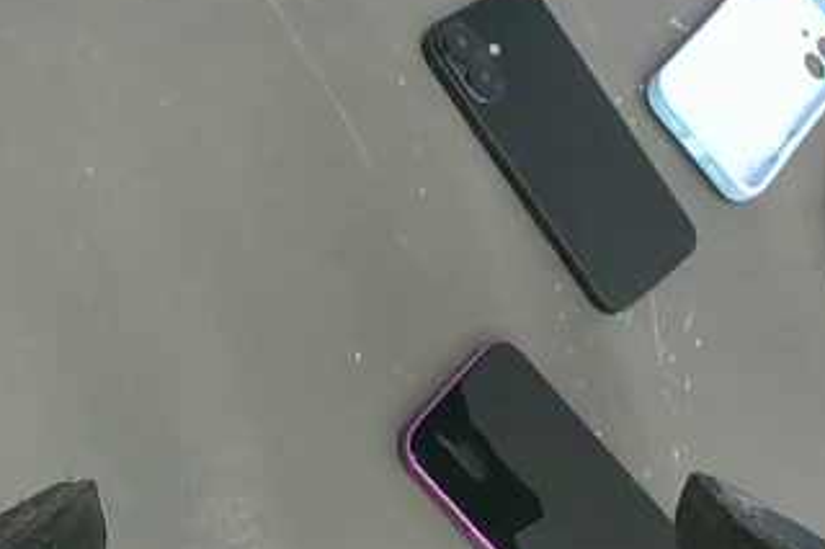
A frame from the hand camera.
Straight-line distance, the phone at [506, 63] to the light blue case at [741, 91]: 14.4cm.
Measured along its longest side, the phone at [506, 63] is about 14.6cm.
